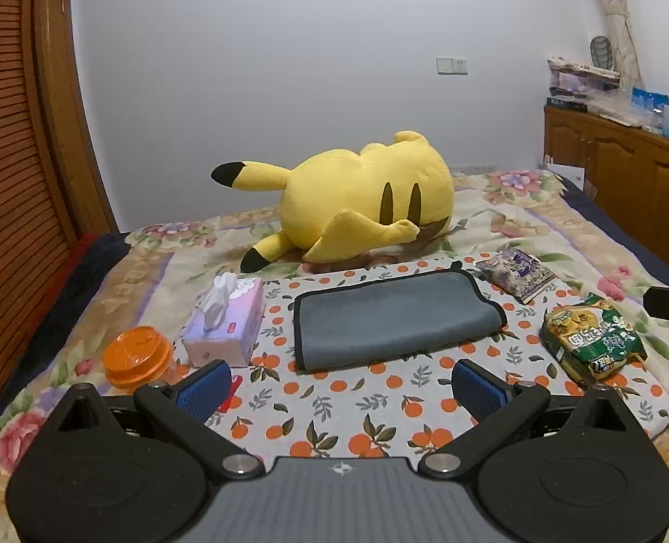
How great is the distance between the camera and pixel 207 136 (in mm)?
1578

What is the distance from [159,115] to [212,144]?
348 mm

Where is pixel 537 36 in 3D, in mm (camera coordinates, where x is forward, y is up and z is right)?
(1332, 1349, 1125)

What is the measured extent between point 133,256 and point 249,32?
4.060 ft

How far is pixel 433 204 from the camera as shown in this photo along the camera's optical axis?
68.4cm

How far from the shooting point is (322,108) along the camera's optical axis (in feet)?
5.12

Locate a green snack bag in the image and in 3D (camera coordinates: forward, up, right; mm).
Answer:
(591, 334), at (358, -82, 344)

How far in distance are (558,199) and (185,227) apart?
1.15 m

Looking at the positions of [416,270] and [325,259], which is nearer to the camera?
[416,270]

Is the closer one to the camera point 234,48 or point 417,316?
point 417,316

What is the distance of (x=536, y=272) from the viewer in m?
0.53

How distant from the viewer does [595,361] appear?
323 millimetres

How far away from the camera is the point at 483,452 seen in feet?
0.20

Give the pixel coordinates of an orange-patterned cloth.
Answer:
(354, 406)

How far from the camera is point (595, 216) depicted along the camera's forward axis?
783mm

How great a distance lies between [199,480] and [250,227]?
3.093 feet

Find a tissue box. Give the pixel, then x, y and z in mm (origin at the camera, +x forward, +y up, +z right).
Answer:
[227,326], at (450, -74, -147)

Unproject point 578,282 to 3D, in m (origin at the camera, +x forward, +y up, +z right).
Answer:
(0.531, -0.017, 0.461)

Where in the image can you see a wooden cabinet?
(640, 194)

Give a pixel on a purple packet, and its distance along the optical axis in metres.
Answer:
(517, 273), 0.525 metres

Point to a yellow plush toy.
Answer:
(364, 204)

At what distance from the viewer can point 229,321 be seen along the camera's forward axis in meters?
0.46

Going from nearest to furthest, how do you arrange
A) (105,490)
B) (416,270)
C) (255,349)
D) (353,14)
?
(105,490), (255,349), (416,270), (353,14)
